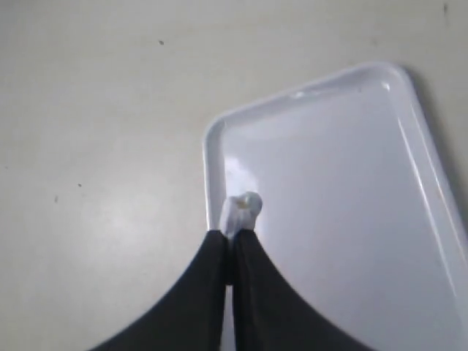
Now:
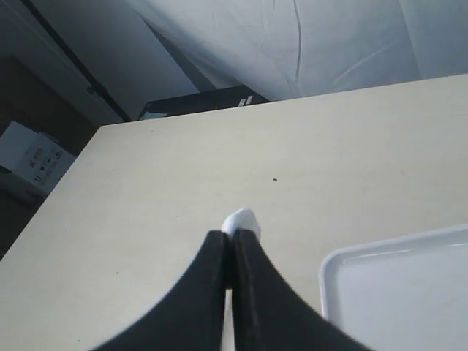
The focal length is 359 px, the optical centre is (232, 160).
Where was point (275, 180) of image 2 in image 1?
[158, 40]
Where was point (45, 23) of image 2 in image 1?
out of view
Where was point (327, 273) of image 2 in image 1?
[210, 142]
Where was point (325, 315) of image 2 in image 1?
[207, 185]
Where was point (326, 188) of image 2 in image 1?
[212, 43]
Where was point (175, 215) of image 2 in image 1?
[57, 97]
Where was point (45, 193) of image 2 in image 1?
out of view
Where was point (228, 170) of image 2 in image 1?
[108, 33]
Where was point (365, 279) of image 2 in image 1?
[247, 142]
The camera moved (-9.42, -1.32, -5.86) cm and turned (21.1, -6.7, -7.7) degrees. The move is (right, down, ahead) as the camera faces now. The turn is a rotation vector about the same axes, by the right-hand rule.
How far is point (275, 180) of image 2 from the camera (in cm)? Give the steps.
In image 1: (158, 40)
Lens distortion: small
Corrected for the turn = (158, 40) rotated by (-21.1, 6.7, 7.7) degrees = (211, 171)
Disparity in x = 211 - 275 = -64 px
Pixels from centre = 211 - 232 = -21 px
Depth = (focal length · move right - pixels from centre · move ahead) / disparity = (359 · (-9.42) - (-21) · (-5.86)) / (-64) = (-3381.78 - 123.06) / (-64) = -3504.84 / (-64) = 54.8 cm
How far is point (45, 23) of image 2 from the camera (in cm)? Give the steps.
In image 1: out of view, so can't triangulate
Estimated depth ≈ 96.3 cm
